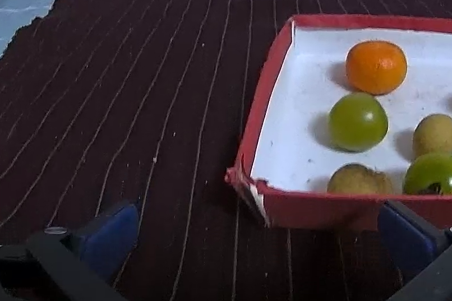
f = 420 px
[request] Reading the picture downward from its upper edge, which comes last, the green fruit seen at [358, 120] or the small orange seen at [376, 64]?
[reply] the green fruit
[request] If you pan a magnifier downward starting at the photo's top edge, which of the green fruit seen at [358, 120] or the small orange seen at [376, 64] does it pass over first?
[reply] the small orange
